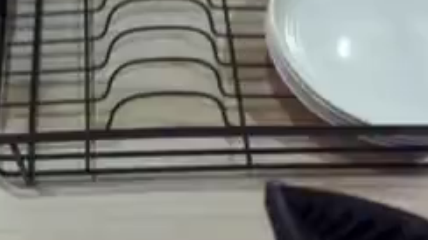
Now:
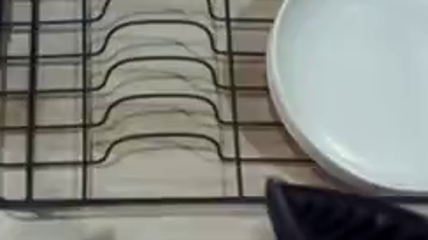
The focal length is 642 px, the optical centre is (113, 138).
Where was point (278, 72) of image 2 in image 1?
[277, 31]
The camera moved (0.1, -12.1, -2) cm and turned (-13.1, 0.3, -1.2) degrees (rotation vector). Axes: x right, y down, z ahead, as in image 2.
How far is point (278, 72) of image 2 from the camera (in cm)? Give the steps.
Same point in image 1: (277, 31)
Lens distortion: small
Without the rotation = (277, 31) rotated by (13.1, -0.3, 1.2) degrees = (288, -125)
Disparity in y = -125 − 72 = -197 px
Pixels from centre = -125 − 138 = -263 px
Depth = (focal length × move down − pixels from centre × move ahead) ÷ disparity = (642 × (-12.1) − (-263) × (-2)) ÷ (-197) = (-7768.2 − 526) ÷ (-197) = -8294.2 ÷ (-197) = 42.1 cm
